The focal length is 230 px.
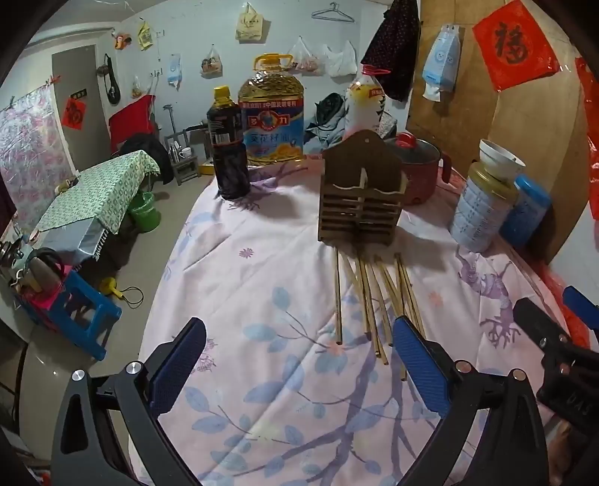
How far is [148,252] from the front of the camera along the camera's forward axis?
156.7 centimetres

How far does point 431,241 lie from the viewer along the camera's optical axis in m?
0.448

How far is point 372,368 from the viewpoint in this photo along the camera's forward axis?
0.859ft

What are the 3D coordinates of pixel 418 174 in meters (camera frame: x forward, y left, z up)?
(0.445, -0.263, 0.178)

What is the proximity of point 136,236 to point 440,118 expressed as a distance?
239.1 cm

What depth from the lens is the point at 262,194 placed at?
600 mm

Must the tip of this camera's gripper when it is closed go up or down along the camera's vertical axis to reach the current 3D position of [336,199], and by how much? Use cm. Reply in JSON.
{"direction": "up", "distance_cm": 12.5}

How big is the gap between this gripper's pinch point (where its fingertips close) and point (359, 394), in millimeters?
187

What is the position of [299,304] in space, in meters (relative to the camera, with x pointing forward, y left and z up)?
(0.343, 0.002, -0.075)

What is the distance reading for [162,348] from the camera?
3.10 inches

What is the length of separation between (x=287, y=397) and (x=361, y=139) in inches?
15.97

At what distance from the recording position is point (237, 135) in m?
0.442

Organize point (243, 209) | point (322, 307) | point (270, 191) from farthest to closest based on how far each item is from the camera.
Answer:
point (270, 191) > point (243, 209) > point (322, 307)

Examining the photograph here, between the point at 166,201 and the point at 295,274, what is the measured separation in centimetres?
240.4

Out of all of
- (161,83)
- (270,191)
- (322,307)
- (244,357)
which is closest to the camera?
(244,357)

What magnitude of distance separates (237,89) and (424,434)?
9.058ft

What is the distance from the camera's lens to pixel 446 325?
29.9 cm

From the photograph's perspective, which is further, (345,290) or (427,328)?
(345,290)

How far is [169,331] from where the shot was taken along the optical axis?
0.293 meters

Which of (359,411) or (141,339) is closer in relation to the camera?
(359,411)

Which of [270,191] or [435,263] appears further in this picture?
[270,191]

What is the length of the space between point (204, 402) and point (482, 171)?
0.625 meters

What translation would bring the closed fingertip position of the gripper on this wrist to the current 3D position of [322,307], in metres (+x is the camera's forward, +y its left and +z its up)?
(0.207, -0.034, -0.045)

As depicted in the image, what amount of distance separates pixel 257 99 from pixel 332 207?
1.076ft

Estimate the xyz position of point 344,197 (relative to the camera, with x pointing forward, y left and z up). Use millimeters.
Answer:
(368, -72, 93)

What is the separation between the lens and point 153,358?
7.2cm

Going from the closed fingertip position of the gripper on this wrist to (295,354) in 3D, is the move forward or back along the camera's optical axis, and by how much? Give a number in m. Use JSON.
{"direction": "forward", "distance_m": 0.151}
